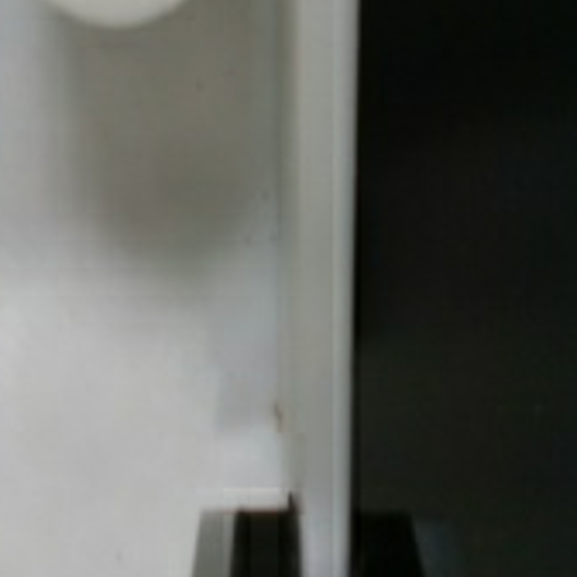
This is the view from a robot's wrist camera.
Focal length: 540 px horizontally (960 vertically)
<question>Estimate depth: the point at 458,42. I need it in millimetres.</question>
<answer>92</answer>
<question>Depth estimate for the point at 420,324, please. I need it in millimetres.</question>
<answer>110</answer>
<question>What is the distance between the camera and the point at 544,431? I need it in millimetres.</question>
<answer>111</answer>
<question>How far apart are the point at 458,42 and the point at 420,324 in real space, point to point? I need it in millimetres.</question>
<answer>33</answer>
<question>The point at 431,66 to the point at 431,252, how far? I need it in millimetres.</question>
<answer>20</answer>
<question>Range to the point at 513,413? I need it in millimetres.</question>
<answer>110</answer>
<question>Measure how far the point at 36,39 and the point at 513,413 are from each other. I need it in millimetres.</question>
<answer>98</answer>
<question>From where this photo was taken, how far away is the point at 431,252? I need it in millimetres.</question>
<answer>102</answer>
